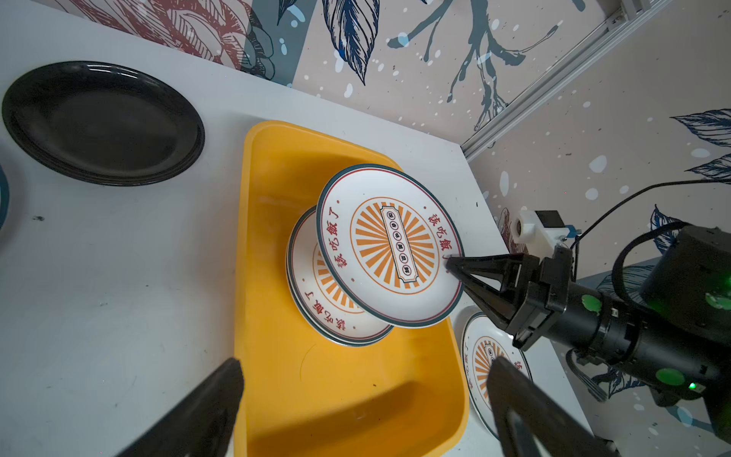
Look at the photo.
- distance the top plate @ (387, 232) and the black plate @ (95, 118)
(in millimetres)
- 329 mm
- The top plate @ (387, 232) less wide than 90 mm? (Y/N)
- N
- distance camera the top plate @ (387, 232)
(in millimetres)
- 284 mm
